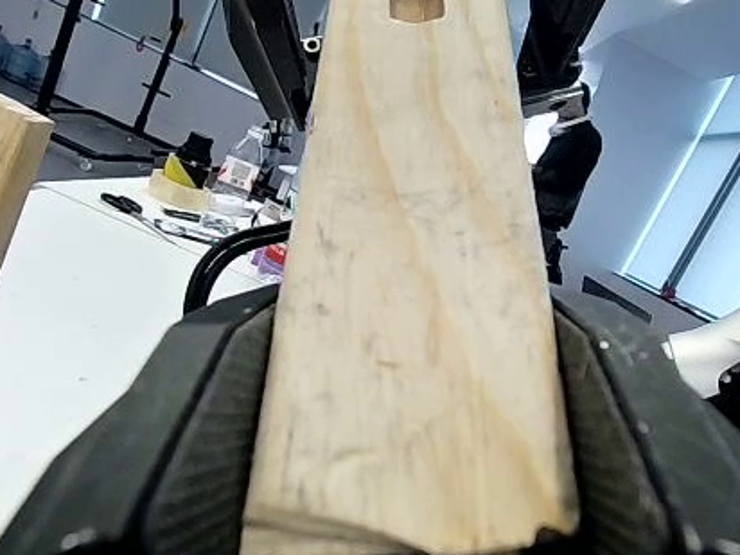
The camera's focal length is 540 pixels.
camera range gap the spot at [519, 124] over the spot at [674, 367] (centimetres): 2.9
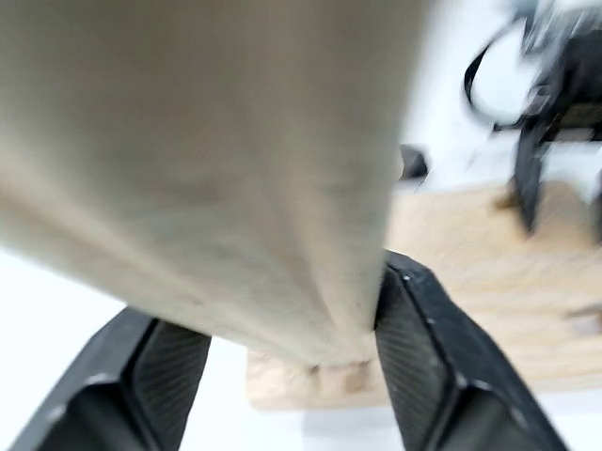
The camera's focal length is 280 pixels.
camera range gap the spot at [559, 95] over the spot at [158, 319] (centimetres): 11.6
